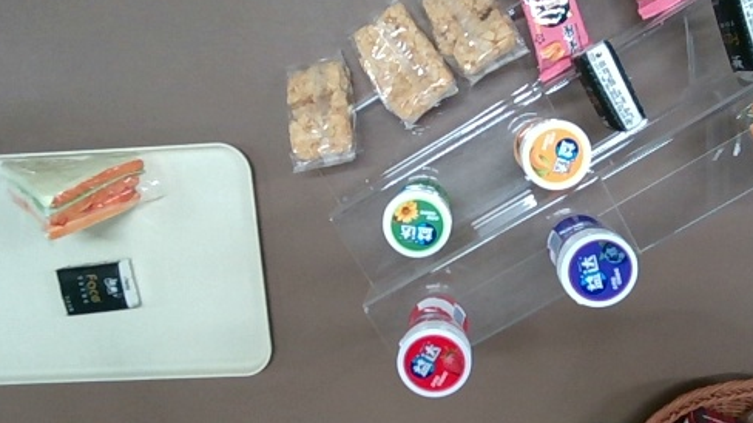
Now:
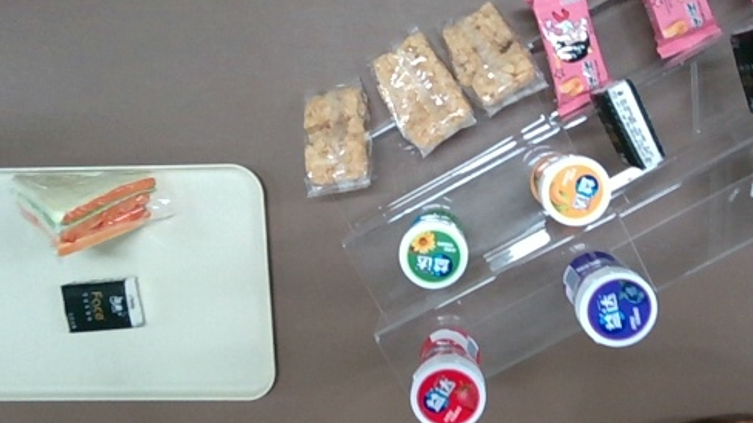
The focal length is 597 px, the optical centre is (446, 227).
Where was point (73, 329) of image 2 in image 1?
[70, 312]
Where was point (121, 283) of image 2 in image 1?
[115, 265]
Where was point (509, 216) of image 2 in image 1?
[494, 184]
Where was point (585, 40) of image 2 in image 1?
[565, 4]
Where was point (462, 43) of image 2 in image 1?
[441, 12]
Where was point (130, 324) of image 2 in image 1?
[126, 306]
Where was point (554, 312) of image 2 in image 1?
[542, 277]
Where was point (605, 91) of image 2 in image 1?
[584, 54]
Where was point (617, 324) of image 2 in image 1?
[599, 285]
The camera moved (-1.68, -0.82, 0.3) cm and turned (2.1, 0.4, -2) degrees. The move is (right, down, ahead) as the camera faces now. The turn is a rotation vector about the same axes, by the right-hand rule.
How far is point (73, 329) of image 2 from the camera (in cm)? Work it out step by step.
Match in image 1: (70, 312)
Lens distortion: small
With the camera's turn undone = (70, 312) rotated by (-2.1, -0.4, 2) degrees = (59, 321)
Parallax in x = 59 - 73 = -14 px
Pixels from centre = 59 - 446 = -387 px
Depth = (focal length * move right - pixels from centre * move ahead) / parallax = (597 * (-1.68) - (-387) * 0.3) / (-14) = (-1002.96 - (-116.1)) / (-14) = -886.86 / (-14) = 63.3 cm
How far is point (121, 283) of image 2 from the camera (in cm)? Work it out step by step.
Match in image 1: (115, 265)
Lens distortion: small
With the camera's turn undone = (115, 265) rotated by (-2.1, -0.4, 2) degrees = (107, 275)
Parallax in x = 107 - 121 = -14 px
Pixels from centre = 107 - 446 = -339 px
Depth = (focal length * move right - pixels from centre * move ahead) / parallax = (597 * (-1.68) - (-339) * 0.3) / (-14) = (-1002.96 - (-101.7)) / (-14) = -901.26 / (-14) = 64.4 cm
